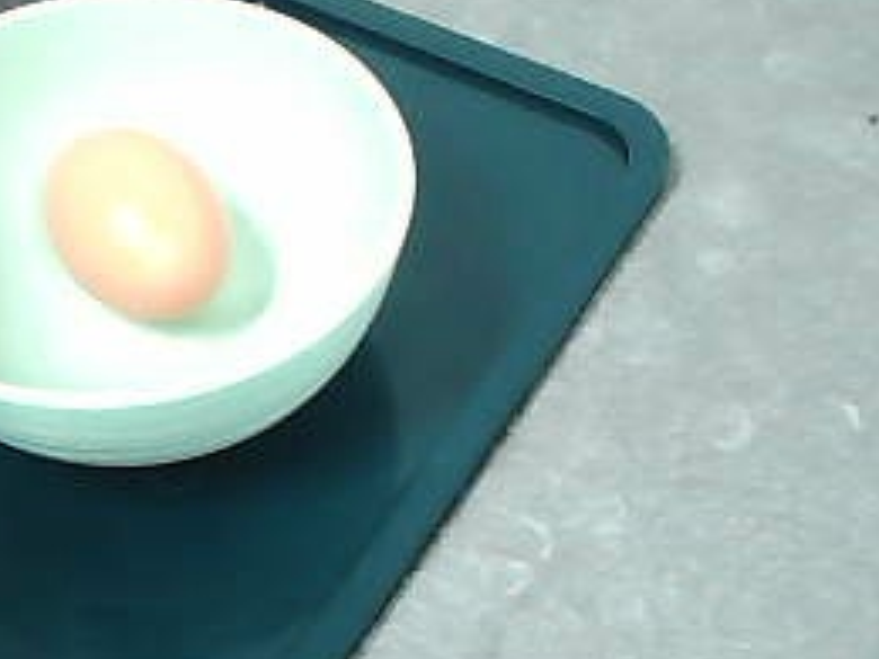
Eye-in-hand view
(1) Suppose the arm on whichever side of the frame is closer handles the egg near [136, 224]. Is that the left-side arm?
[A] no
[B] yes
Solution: [B] yes
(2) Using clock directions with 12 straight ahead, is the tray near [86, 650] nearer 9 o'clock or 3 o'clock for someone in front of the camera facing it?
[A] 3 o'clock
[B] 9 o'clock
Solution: [A] 3 o'clock
